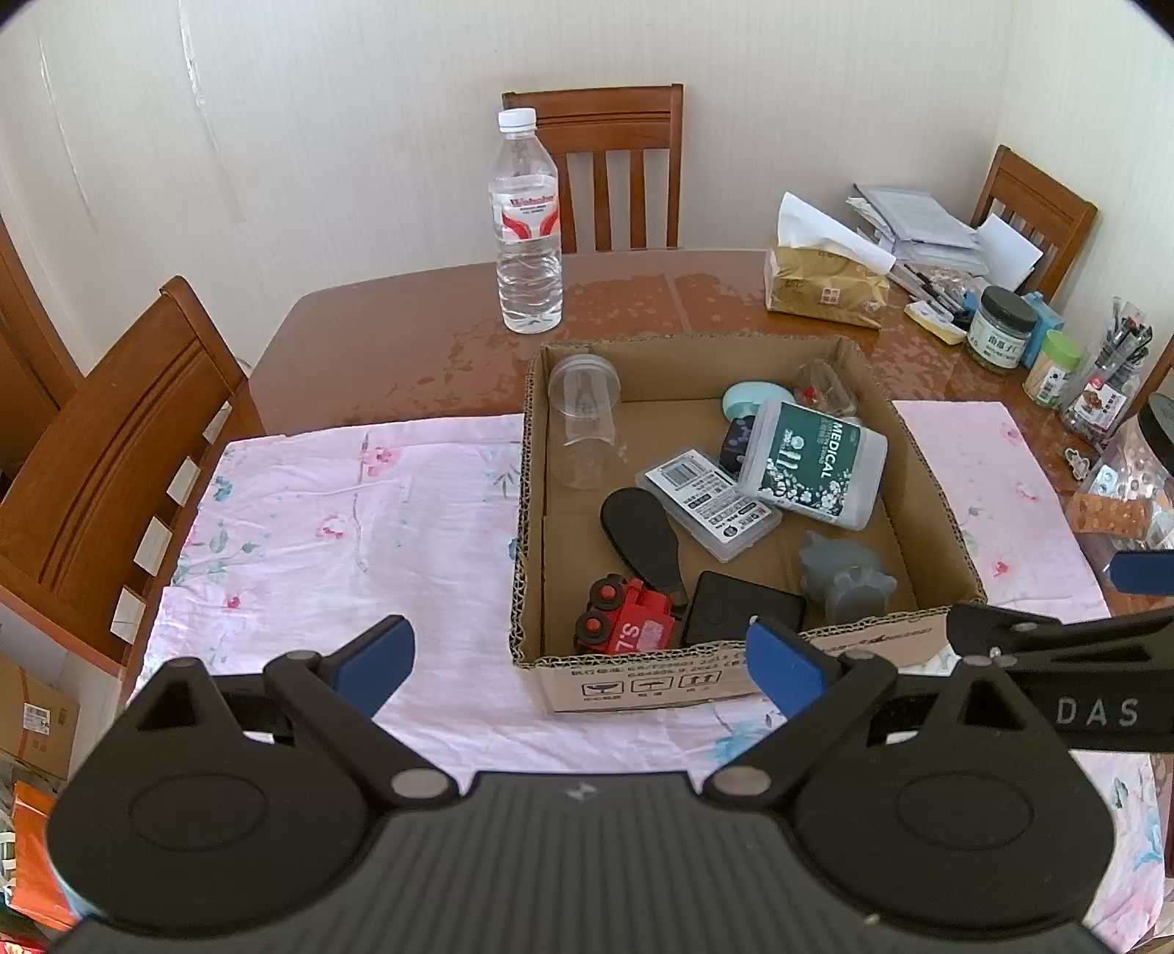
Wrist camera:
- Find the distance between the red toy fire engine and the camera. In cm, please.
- 28.0 cm
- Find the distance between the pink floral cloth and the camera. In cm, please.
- 38.0 cm
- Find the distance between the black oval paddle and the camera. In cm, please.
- 33.0 cm
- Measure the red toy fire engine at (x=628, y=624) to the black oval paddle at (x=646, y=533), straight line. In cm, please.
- 6.9 cm
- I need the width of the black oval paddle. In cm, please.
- 3.7 cm
